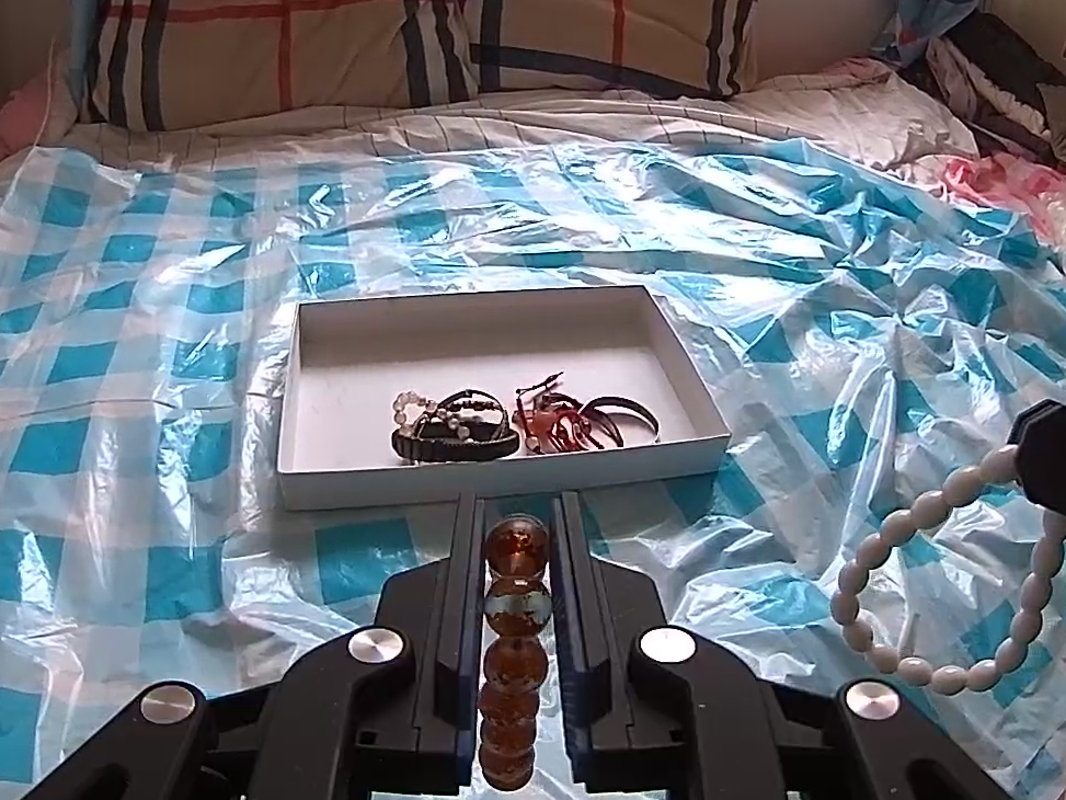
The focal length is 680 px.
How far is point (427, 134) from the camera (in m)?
0.943
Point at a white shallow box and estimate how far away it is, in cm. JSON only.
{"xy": [611, 340], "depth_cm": 56.4}
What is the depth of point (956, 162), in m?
0.962
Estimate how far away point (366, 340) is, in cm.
54.3
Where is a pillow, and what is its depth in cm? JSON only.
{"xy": [216, 19], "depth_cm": 89.0}
